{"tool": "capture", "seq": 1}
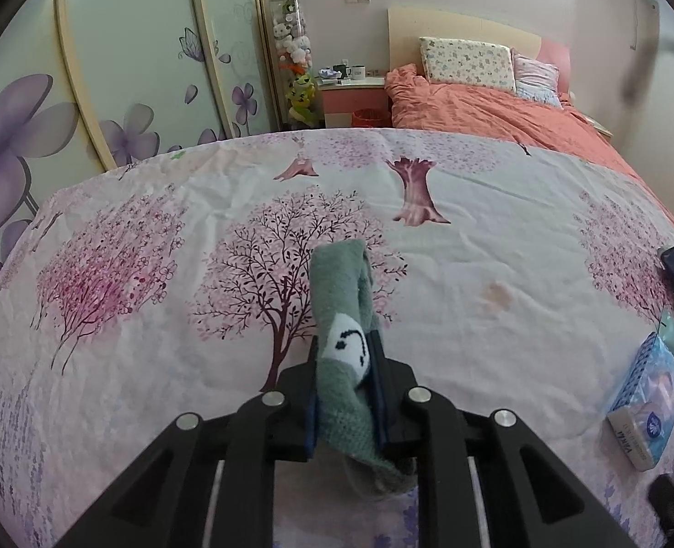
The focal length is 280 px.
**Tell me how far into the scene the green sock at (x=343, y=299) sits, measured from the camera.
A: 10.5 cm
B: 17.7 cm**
A: 10.5 cm

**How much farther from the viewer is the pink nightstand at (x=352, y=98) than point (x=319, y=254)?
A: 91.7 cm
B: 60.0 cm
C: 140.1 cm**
C: 140.1 cm

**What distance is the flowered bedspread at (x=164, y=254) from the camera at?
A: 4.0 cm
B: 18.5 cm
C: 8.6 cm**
B: 18.5 cm

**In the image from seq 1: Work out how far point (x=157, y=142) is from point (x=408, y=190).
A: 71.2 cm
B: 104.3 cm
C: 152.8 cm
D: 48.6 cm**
B: 104.3 cm

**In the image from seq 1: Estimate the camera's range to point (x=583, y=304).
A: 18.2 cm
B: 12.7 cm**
B: 12.7 cm

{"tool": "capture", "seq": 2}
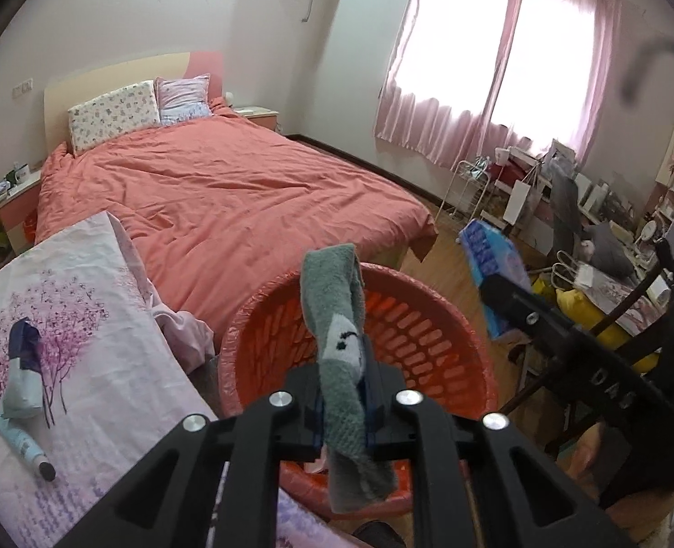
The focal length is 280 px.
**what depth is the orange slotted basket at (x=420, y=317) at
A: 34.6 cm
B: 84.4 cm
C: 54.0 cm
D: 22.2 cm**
A: 34.6 cm

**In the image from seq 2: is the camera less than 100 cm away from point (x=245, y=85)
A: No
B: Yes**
A: No

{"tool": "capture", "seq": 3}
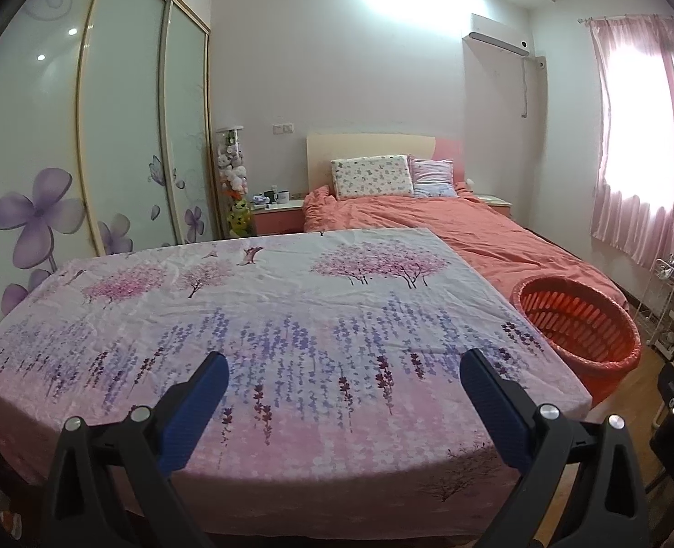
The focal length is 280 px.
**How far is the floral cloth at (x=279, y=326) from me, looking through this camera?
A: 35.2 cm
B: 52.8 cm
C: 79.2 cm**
A: 35.2 cm

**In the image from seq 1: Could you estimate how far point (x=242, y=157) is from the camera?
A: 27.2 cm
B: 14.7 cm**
A: 27.2 cm

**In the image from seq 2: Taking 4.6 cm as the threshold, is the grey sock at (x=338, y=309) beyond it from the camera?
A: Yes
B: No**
A: Yes

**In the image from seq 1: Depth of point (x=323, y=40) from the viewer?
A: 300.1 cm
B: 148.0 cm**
B: 148.0 cm

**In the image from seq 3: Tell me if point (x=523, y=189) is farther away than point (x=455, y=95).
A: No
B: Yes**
B: Yes

